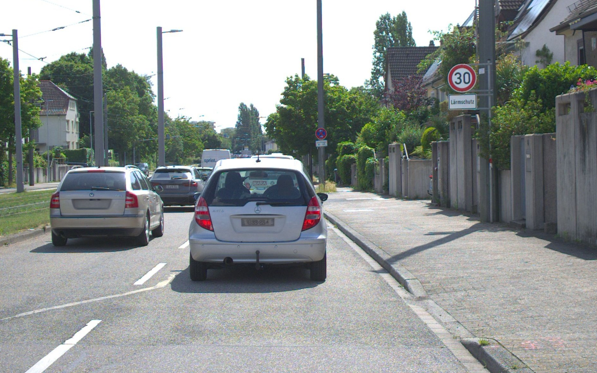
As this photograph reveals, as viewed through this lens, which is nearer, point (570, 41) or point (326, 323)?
point (326, 323)

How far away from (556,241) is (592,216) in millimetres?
1180

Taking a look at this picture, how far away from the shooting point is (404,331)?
10.0 metres

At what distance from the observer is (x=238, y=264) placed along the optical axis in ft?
44.1

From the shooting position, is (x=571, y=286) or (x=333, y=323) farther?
(x=571, y=286)

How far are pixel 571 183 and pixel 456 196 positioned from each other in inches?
521

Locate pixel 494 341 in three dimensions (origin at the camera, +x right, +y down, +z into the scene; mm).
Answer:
(1594, 1245, 8879)

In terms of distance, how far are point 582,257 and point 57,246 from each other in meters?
9.36

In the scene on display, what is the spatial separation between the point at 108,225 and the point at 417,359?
11.0m

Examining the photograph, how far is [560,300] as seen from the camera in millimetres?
11386

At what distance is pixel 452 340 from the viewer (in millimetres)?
9503

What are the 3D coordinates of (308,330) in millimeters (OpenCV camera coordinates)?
(91, 1303, 10006)

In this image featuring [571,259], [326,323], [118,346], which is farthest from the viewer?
[571,259]

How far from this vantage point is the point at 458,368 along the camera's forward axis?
8.22 metres

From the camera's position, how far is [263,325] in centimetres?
1028

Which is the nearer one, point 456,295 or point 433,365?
point 433,365

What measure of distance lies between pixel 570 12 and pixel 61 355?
34.2 m

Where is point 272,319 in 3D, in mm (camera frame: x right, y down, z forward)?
(-258, 1291, 10663)

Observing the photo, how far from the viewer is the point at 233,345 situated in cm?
910

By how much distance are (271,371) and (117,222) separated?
36.7ft

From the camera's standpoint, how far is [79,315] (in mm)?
10871

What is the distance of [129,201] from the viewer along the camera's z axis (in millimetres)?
18503

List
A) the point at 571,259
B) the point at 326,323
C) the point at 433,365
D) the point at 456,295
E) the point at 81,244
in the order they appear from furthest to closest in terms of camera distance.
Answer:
the point at 81,244, the point at 571,259, the point at 456,295, the point at 326,323, the point at 433,365
